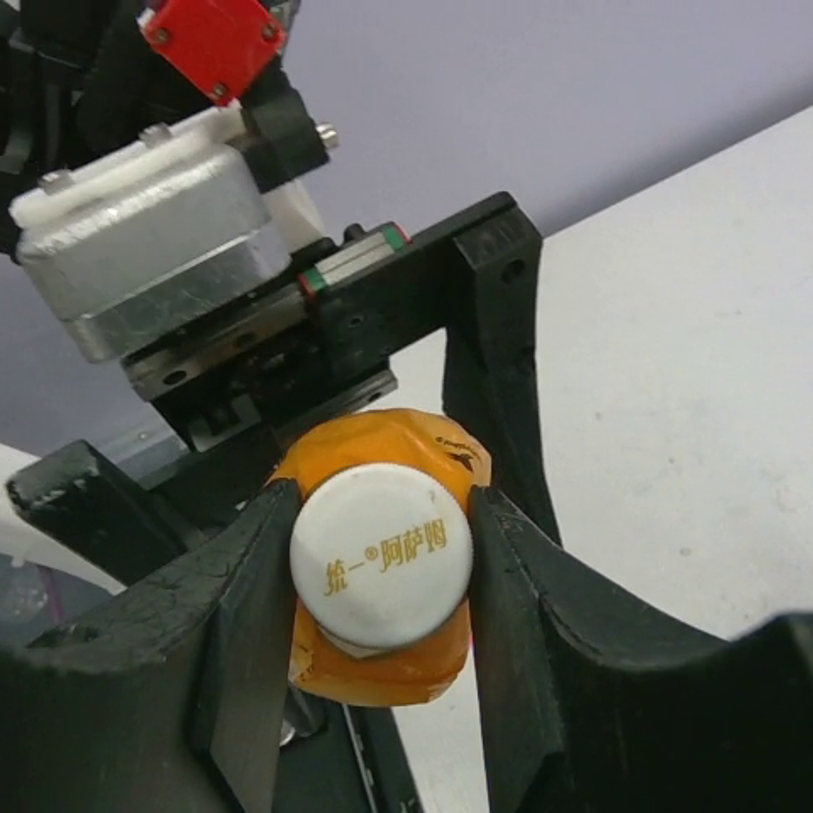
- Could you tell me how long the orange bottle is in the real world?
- I'd put the orange bottle at 5.8 centimetres.
